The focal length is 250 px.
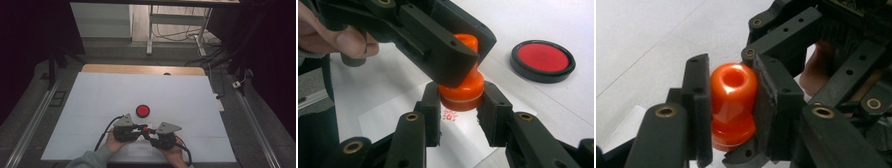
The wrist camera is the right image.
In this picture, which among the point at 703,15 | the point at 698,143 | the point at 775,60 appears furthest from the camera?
the point at 703,15

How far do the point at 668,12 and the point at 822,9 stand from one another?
203mm

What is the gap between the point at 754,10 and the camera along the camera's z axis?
35.5 cm

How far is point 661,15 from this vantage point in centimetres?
28.1

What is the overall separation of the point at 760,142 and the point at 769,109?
1.6 centimetres

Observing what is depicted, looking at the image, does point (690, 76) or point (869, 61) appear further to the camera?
point (869, 61)

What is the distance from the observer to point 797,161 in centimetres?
8.3

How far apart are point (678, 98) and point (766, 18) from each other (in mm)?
81

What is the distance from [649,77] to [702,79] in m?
0.136

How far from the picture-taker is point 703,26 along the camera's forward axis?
289mm

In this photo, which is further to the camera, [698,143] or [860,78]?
[860,78]

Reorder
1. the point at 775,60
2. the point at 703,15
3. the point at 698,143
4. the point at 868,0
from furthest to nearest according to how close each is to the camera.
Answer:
the point at 703,15 → the point at 868,0 → the point at 775,60 → the point at 698,143

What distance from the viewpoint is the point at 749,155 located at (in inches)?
4.20

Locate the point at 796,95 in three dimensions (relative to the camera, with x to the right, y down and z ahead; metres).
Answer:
(0.017, 0.004, 0.083)

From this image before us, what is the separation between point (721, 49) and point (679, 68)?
0.059m

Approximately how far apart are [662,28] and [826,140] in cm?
23.7

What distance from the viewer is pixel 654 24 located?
264 mm

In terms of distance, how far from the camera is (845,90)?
0.115m

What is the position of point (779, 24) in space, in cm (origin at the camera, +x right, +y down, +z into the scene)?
(2.0, -3.4, 14.9)

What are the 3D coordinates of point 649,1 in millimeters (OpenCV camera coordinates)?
(-116, -101, 296)

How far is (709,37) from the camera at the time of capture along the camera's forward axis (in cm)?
27.8

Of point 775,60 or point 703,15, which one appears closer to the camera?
point 775,60

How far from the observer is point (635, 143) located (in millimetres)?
60
